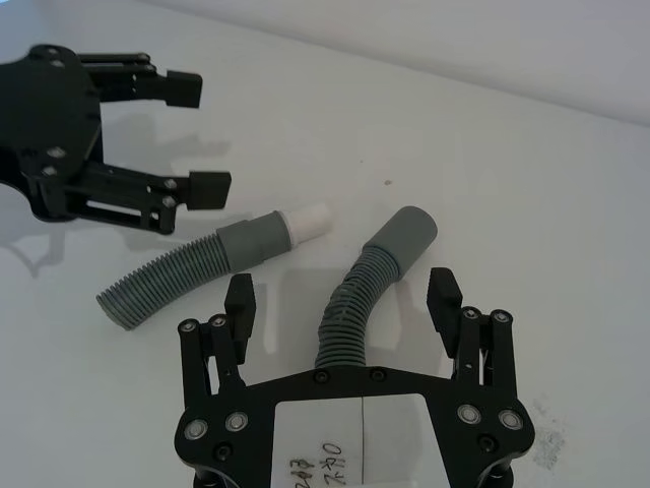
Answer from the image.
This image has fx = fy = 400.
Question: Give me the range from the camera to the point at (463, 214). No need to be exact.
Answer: ~11 in.

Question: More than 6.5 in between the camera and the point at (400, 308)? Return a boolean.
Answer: True

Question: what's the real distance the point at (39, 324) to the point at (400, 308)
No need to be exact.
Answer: ~8 in.

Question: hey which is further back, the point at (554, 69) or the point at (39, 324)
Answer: The point at (554, 69).

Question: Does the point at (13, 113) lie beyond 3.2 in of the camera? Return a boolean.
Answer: True

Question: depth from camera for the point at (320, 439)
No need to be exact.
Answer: ~4 in.

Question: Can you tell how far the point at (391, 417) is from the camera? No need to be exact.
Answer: ~4 in.

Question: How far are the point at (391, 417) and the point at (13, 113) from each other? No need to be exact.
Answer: ~6 in.

